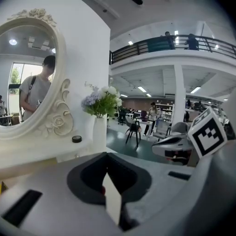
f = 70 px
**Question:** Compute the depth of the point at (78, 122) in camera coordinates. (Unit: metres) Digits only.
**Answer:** 0.402

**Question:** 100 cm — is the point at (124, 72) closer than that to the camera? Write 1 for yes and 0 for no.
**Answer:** 0

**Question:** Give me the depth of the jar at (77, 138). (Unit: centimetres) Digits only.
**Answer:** 29.6

